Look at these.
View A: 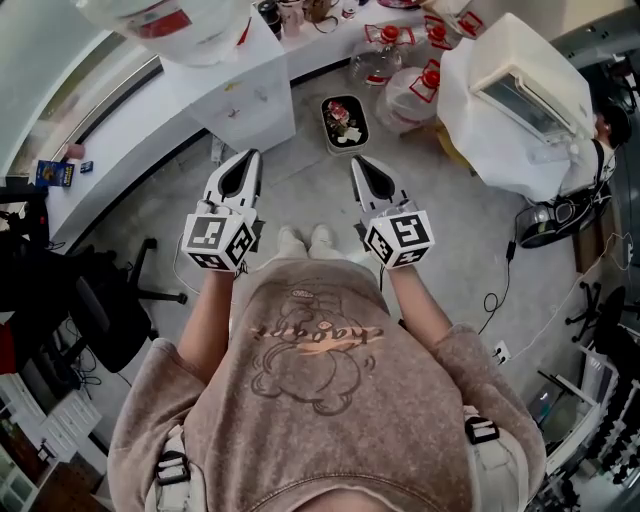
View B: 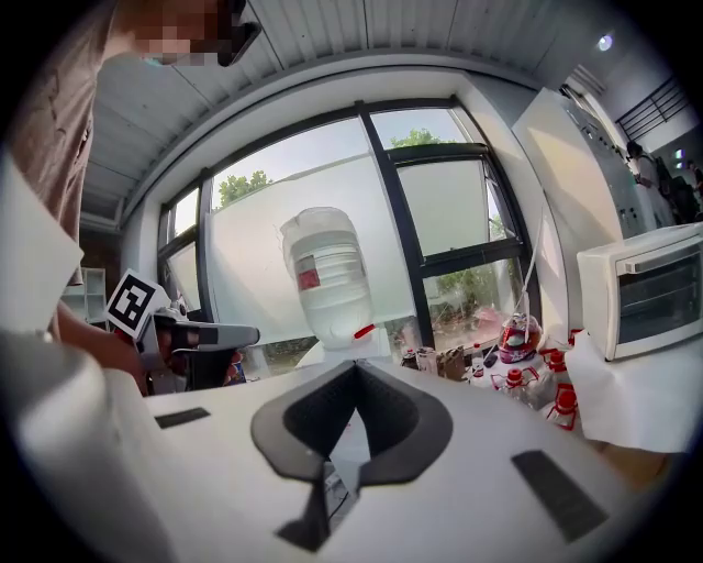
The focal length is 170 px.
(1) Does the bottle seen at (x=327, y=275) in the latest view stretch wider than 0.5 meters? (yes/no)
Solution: no
